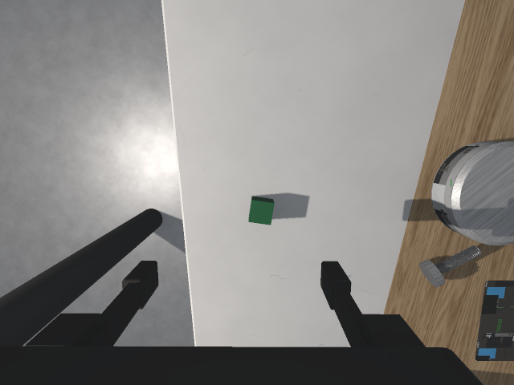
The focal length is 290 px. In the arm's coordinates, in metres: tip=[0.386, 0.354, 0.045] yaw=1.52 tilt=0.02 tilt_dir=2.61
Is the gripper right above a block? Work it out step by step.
Block: at (261, 210)
Spot straight below the gripper: (245, 223)
Error right in the image: about 0.015 m
Error up in the image: about 0.017 m
Image right, in the arm's axes = (cos(yaw), sin(yaw)) = (cos(1.52), sin(1.52)) = (0.051, 0.999)
Image up, in the arm's axes = (-sin(yaw), cos(yaw)) = (-0.999, 0.051)
Move = error right * image right + error up * image up = 0.015 * (0.051, 0.999) + 0.017 * (-0.999, 0.051) = (-0.016, 0.016) m
Target = tip + move = (0.386, 0.354) + (-0.016, 0.016) = (0.370, 0.370) m
Distance to move = sqrt((-0.016)^2 + 0.016^2) = 0.023 m
Lined up (within 0.02 m)? 0.023 >= 0.02, so no
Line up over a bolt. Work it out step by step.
Bolt: at (446, 265)
Spot straight below the gripper: (245, 223)
Error right in the image: about 0.180 m
Error up in the image: about -0.035 m
Image right, in the arm's axes = (cos(yaw), sin(yaw)) = (cos(1.52), sin(1.52)) = (0.051, 0.999)
Image up, in the arm's axes = (-sin(yaw), cos(yaw)) = (-0.999, 0.051)
Move = error right * image right + error up * image up = 0.180 * (0.051, 0.999) + (-0.035) * (-0.999, 0.051) = (0.044, 0.178) m
Target = tip + move = (0.386, 0.354) + (0.044, 0.178) = (0.430, 0.532) m
Distance to move = sqrt(0.044^2 + 0.178^2) = 0.183 m
Lined up before the move (within 0.02 m)? 0.183 >= 0.02, so no
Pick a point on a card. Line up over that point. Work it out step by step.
Card: at (496, 322)
Spot straight below the gripper: (245, 223)
Error right in the image: about 0.246 m
Error up in the image: about -0.102 m
Image right, in the arm's axes = (cos(yaw), sin(yaw)) = (cos(1.52), sin(1.52)) = (0.051, 0.999)
Image up, in the arm's axes = (-sin(yaw), cos(yaw)) = (-0.999, 0.051)
Move = error right * image right + error up * image up = 0.246 * (0.051, 0.999) + (-0.102) * (-0.999, 0.051) = (0.114, 0.241) m
Target = tip + move = (0.386, 0.354) + (0.114, 0.241) = (0.500, 0.595) m
Distance to move = sqrt(0.114^2 + 0.241^2) = 0.267 m
Lined up before the move (within 0.02 m)? 0.267 >= 0.02, so no
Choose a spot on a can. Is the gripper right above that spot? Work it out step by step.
Can: at (478, 192)
Spot straight below the gripper: (245, 223)
Error right in the image: about 0.185 m
Error up in the image: about 0.034 m
Image right, in the arm's axes = (cos(yaw), sin(yaw)) = (cos(1.52), sin(1.52)) = (0.051, 0.999)
Image up, in the arm's axes = (-sin(yaw), cos(yaw)) = (-0.999, 0.051)
Move = error right * image right + error up * image up = 0.185 * (0.051, 0.999) + 0.034 * (-0.999, 0.051) = (-0.025, 0.187) m
Target = tip + move = (0.386, 0.354) + (-0.025, 0.187) = (0.361, 0.541) m
Distance to move = sqrt((-0.025)^2 + 0.187^2) = 0.189 m
Lined up (within 0.02 m)? 0.189 >= 0.02, so no
